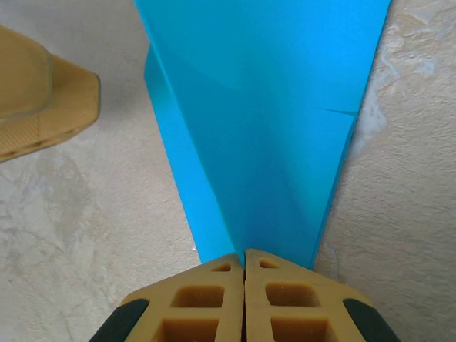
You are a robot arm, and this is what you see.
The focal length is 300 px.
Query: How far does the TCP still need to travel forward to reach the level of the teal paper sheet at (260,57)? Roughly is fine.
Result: 0.04 m
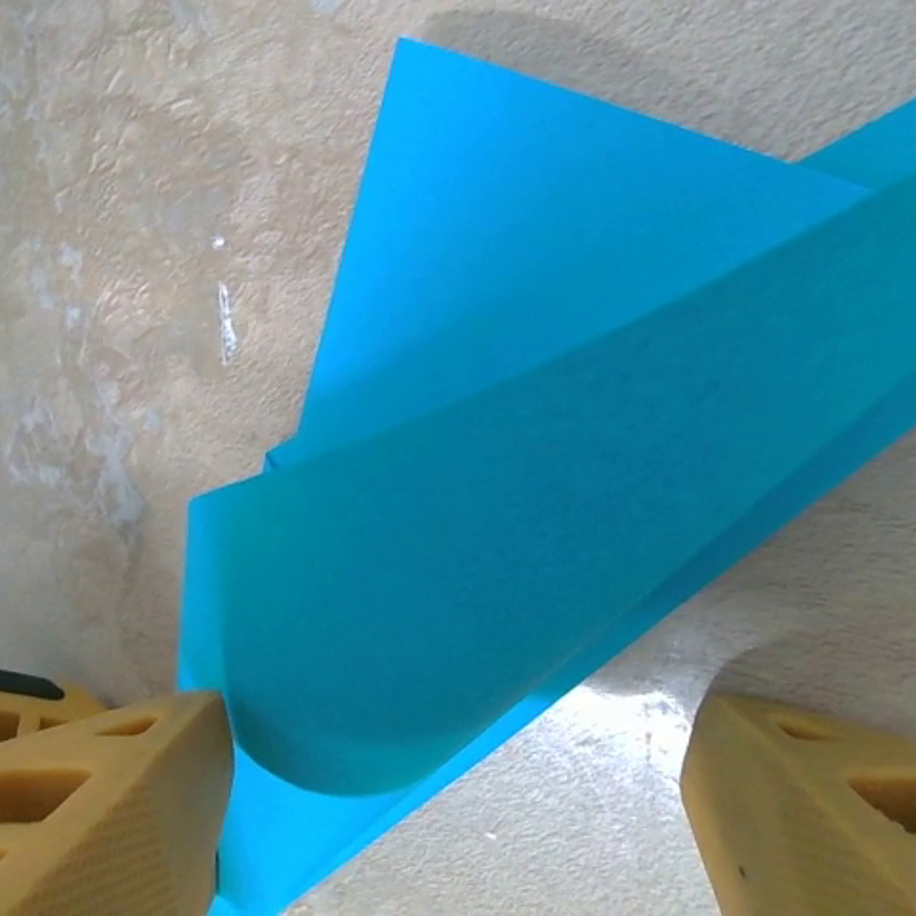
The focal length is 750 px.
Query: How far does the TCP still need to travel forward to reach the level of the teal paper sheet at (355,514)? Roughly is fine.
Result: 0.01 m
